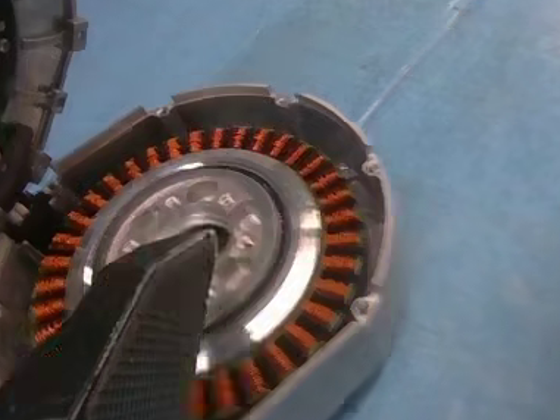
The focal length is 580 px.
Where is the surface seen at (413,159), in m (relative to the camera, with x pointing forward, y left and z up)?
(0.167, -0.040, 0.015)

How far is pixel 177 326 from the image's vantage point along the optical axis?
0.285 feet

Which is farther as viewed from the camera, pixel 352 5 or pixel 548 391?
pixel 352 5

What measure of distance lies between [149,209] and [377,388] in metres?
0.07

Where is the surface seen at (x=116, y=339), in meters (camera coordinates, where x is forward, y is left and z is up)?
(0.068, 0.018, -0.015)

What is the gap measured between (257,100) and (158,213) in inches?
1.48

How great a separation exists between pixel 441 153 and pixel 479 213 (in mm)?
24

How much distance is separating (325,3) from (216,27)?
4.5 cm

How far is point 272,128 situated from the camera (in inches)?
5.90

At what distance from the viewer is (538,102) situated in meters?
0.17

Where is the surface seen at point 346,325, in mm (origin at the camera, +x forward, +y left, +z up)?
(113, -13, -23)

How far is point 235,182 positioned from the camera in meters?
0.14

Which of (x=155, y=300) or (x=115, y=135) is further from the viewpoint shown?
(x=115, y=135)

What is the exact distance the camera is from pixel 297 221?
12.6 cm

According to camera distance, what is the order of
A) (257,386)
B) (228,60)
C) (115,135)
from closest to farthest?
1. (257,386)
2. (115,135)
3. (228,60)

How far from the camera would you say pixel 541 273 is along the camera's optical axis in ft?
0.44

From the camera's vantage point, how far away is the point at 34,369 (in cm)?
6.7

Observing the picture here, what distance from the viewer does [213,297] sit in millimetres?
121

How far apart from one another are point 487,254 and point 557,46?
3.35 inches

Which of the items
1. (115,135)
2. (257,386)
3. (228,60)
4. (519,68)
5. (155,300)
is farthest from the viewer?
(228,60)

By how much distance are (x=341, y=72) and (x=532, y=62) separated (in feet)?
0.21

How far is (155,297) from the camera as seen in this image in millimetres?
79

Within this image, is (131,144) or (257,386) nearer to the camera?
(257,386)
